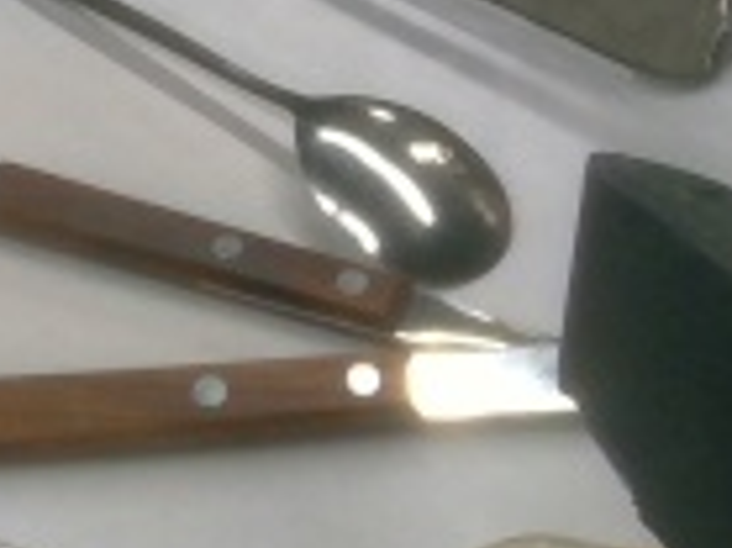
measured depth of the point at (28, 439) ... 204 millimetres
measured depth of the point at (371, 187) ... 247 millimetres
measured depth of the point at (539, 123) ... 272 millimetres
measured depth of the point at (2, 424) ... 205 millimetres
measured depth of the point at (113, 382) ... 211 millimetres
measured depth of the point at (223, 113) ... 275 millimetres
